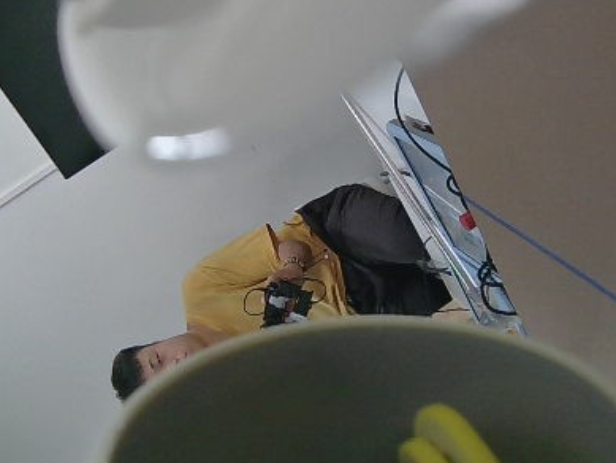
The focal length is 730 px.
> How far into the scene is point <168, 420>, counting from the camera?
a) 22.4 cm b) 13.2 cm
b
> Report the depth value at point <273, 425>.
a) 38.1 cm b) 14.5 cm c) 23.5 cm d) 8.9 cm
b
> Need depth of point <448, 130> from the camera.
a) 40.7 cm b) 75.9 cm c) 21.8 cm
b
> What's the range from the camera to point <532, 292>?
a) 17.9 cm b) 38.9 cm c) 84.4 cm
c
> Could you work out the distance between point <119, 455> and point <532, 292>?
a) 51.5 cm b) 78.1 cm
b
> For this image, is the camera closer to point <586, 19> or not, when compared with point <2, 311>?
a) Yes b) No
a
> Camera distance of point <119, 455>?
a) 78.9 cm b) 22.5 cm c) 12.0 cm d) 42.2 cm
c
